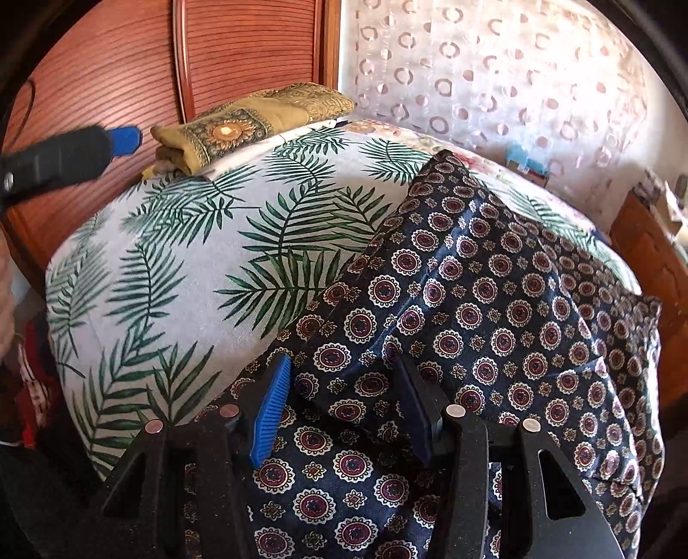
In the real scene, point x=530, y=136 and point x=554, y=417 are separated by one thousand nine hundred eighty-five millimetres, point to point.
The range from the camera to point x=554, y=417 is eighty-three millimetres.
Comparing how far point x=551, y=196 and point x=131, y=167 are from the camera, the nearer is point x=131, y=167.
